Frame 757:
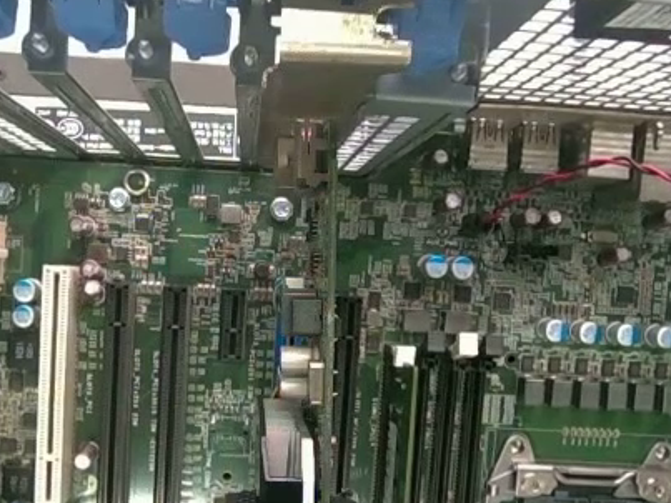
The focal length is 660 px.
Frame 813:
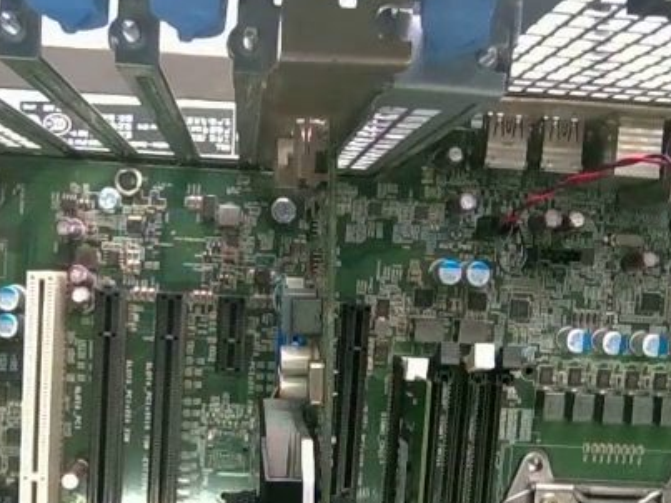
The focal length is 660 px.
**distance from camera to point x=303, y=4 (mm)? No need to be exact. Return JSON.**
{"estimate_mm": 106}

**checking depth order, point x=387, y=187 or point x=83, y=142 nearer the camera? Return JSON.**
{"estimate": "point x=83, y=142"}

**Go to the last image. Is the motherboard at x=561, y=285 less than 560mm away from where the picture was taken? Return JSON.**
{"estimate": true}

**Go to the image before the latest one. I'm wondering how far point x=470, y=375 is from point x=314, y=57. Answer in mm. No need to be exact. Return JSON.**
{"estimate_mm": 155}

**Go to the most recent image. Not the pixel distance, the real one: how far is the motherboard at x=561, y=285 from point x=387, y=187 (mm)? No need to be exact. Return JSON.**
{"estimate_mm": 69}

